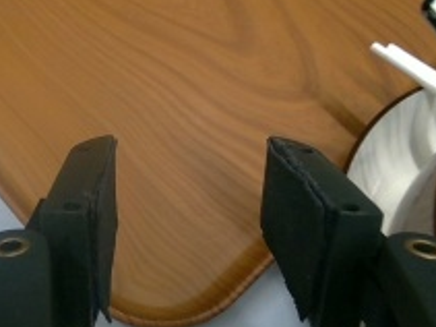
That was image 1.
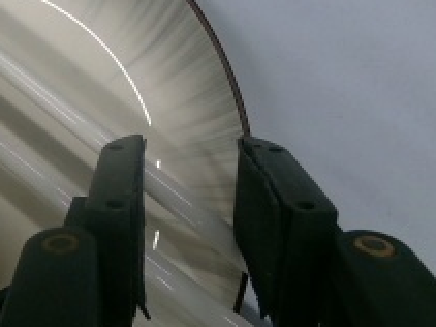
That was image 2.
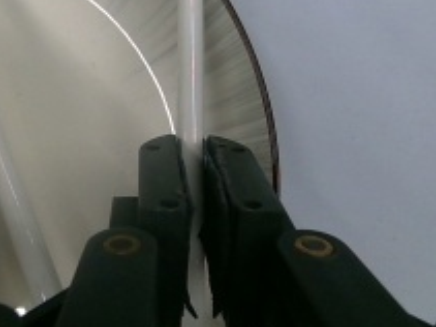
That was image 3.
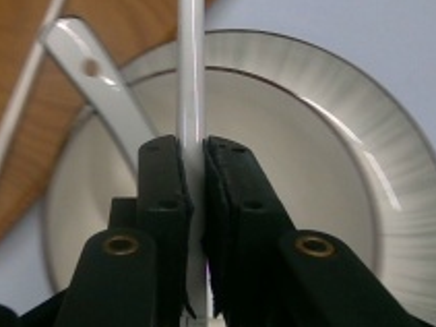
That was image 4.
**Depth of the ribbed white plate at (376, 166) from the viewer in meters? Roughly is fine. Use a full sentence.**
In camera coordinates, the ribbed white plate at (376, 166) has a depth of 0.24 meters.

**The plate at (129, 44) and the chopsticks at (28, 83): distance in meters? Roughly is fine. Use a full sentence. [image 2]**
The Euclidean distance from the plate at (129, 44) to the chopsticks at (28, 83) measures 0.03 meters.

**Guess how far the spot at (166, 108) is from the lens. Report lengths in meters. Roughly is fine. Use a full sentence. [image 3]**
The estimated depth of the spot at (166, 108) from the camera is 0.13 meters.

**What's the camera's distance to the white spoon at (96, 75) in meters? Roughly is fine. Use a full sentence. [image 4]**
Seen from the camera, the white spoon at (96, 75) lies at a depth of 0.15 meters.

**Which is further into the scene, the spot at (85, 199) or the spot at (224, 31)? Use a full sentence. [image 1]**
Looking at the spot at (85, 199) and the spot at (224, 31), the one further back is the spot at (224, 31).

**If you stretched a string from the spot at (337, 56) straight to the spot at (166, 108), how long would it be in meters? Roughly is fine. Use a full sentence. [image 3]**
Taking depth into account, the spot at (337, 56) and the spot at (166, 108) are 0.06 meters apart.

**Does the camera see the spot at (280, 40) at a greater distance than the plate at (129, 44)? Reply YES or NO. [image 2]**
YES

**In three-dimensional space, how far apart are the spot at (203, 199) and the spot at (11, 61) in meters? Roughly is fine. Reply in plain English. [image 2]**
Straight-line distance, the spot at (203, 199) to the spot at (11, 61): 0.07 meters.

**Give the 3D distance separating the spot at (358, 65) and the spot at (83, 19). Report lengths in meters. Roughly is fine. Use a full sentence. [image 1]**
Between the spot at (358, 65) and the spot at (83, 19), the distance is 0.13 meters.

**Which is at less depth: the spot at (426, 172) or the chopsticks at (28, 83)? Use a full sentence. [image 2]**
Of the spot at (426, 172) and the chopsticks at (28, 83), the lower depth value goes to the chopsticks at (28, 83).

